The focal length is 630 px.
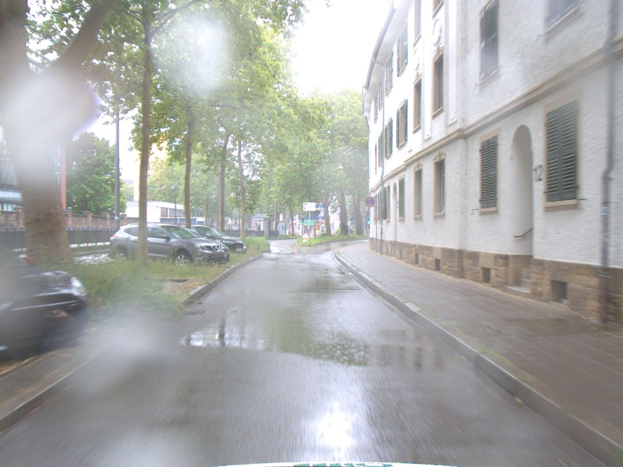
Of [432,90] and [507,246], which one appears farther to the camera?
[432,90]

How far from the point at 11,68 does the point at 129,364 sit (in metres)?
6.06

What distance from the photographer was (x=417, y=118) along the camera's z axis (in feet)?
74.4

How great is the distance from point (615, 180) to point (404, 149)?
17.6 metres

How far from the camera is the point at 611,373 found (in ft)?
20.9

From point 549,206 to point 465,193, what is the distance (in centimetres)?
551

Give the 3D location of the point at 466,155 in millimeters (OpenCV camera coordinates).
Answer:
(4108, -1980, 16707)

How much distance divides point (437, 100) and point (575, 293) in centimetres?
1056

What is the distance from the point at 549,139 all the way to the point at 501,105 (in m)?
2.88

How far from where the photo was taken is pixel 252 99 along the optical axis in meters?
28.8

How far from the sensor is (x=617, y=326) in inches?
342

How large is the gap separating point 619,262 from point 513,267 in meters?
4.38

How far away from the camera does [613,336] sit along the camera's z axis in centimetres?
809

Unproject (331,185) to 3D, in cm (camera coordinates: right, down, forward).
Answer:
(227, -528, 7154)

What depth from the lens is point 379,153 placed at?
35.8 m

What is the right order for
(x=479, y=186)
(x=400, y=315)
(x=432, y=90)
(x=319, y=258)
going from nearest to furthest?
(x=400, y=315) → (x=479, y=186) → (x=432, y=90) → (x=319, y=258)

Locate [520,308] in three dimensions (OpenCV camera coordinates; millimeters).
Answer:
(3573, 1224, 10756)

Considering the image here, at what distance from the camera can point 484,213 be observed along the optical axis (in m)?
15.2

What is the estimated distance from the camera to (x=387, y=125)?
31.2 m

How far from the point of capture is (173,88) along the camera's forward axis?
92.3ft

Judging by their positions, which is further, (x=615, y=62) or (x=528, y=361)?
(x=615, y=62)

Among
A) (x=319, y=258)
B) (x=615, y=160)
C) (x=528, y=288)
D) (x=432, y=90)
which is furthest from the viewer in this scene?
(x=319, y=258)

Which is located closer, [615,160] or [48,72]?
[615,160]
